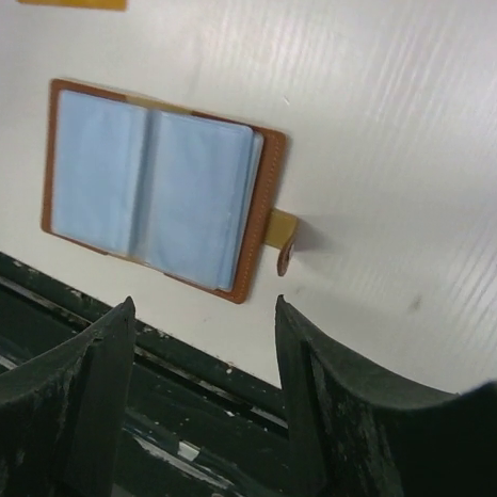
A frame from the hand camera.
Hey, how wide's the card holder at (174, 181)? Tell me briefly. 10.1 cm
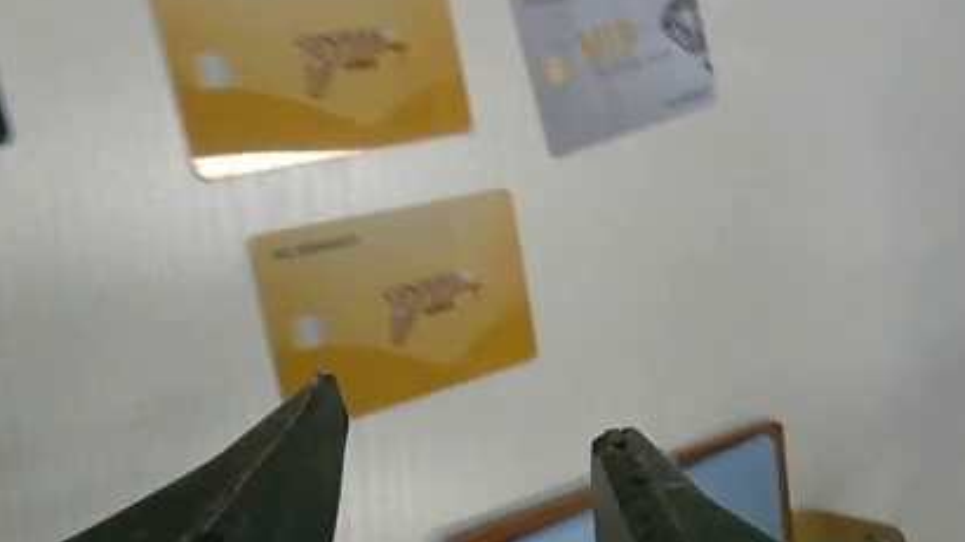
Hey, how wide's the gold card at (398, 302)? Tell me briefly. 5.3 cm
